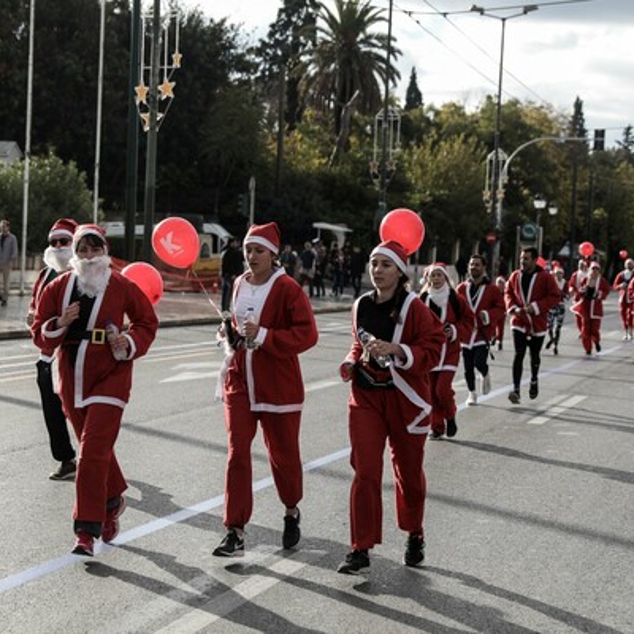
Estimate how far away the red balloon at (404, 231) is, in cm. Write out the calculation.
Opposite edges: (407, 208), (407, 255)
Physical span ≈ 28.0 cm
Span in pixels = 255 - 208 = 47 px
Focal length ≈ 1210 px
Distance = focal length × physical span / span in pixels = 1210 × 28.0 / 47 = 720.9 cm
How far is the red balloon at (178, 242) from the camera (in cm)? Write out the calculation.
Opposite edges: (177, 216), (177, 268)
Physical span ≈ 30.1 cm
Span in pixels = 268 - 216 = 52 px
Distance = focal length × physical span / span in pixels = 1210 × 30.1 / 52 = 700.4 cm
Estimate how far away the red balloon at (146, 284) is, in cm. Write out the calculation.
Opposite edges: (125, 265), (160, 300)
Physical span ≈ 27.9 cm
Span in pixels = √((160 - 125)² + (300 - 265)²) = 49 px
Distance = focal length × physical span / span in pixels = 1210 × 27.9 / 49 = 689.0 cm
